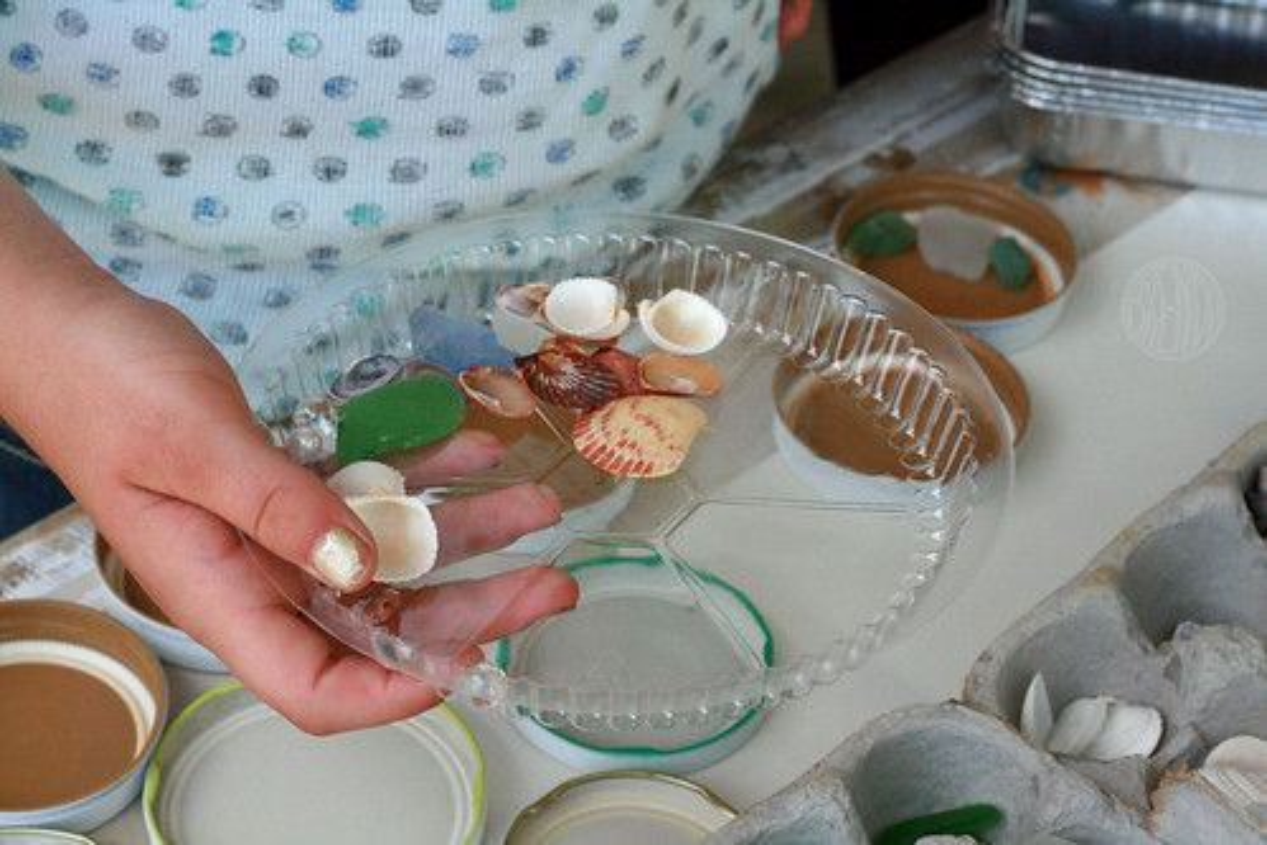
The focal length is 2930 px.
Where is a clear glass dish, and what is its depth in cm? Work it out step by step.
Pixel: (691, 518)
Endpoints: (257, 412), (996, 518)
Span in the image = √((996 - 257)² + (518 - 412)²) = 747 px
Physical span ≈ 19.8 cm
Depth = focal length × physical span / span in the image = 2930 × 19.8 / 747 = 77.7 cm
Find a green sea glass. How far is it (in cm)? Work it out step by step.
Pixel: (399, 417)
Endpoints: (336, 445), (460, 394)
Span in the image = √((460 - 336)² + (445 - 394)²) = 134 px
Physical span ≈ 3.4 cm
Depth = focal length × physical span / span in the image = 2930 × 3.4 / 134 = 74.3 cm
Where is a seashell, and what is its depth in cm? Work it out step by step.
Pixel: (638, 435)
Endpoints: (577, 445), (707, 422)
Span in the image = √((707 - 577)² + (445 - 422)²) = 132 px
Physical span ≈ 3.4 cm
Depth = focal length × physical span / span in the image = 2930 × 3.4 / 132 = 75.5 cm
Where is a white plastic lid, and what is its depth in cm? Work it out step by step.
Pixel: (311, 780)
Endpoints: (151, 775), (483, 785)
Span in the image = √((483 - 151)² + (785 - 775)²) = 332 px
Physical span ≈ 8.5 cm
Depth = focal length × physical span / span in the image = 2930 × 8.5 / 332 = 75.0 cm
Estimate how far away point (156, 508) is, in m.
0.714
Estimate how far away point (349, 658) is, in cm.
70.1
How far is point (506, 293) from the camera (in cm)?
80.0
